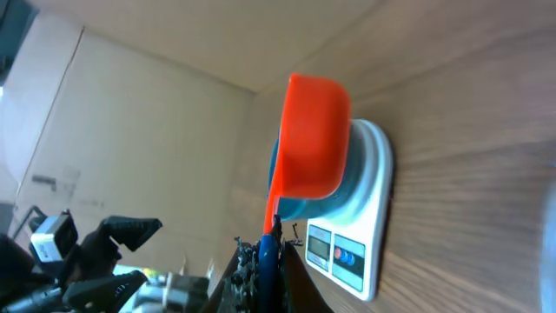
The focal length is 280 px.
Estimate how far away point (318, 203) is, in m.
0.319
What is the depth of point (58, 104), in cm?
87.9
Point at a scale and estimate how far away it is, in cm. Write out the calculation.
Position in the image: (344, 231)
Endpoints: (337, 283), (361, 120)
Size in pixels = √((361 - 337)² + (283 - 120)²) = 165 px
True size ≈ 21.4 cm
Distance = focal length × true size / size in pixels = 280 × 21.4 / 165 = 36.3 cm
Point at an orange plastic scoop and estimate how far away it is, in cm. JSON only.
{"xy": [311, 155], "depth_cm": 11.4}
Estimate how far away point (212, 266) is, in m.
1.061
